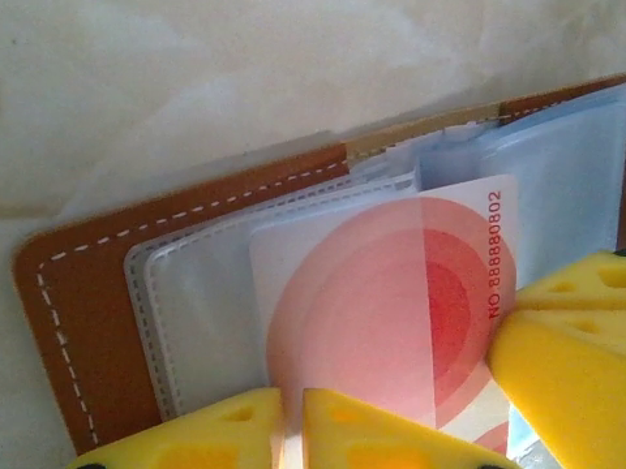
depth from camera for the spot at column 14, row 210 roughly 2.6 inches
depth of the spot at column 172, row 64 roughly 2.9 inches
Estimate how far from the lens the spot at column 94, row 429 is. roughly 3.1 inches
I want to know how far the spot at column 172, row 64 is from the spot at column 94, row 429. roughly 2.2 inches
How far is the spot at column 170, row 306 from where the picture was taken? roughly 3.1 inches
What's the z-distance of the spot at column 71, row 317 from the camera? roughly 2.8 inches
